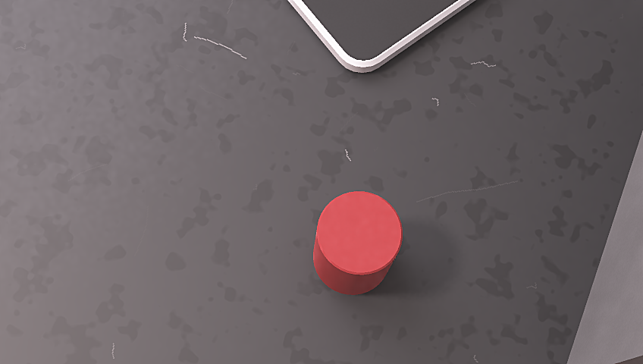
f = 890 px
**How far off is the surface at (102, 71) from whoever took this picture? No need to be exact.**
That's 34 centimetres.

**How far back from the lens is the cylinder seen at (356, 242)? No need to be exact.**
It's 29 centimetres away.

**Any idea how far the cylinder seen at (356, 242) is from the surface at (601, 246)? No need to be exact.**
roughly 10 centimetres

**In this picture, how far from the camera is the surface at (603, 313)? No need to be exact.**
29 centimetres or so.

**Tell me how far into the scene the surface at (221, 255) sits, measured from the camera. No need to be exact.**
About 32 centimetres from the camera.

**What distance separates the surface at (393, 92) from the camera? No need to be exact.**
Roughly 34 centimetres.

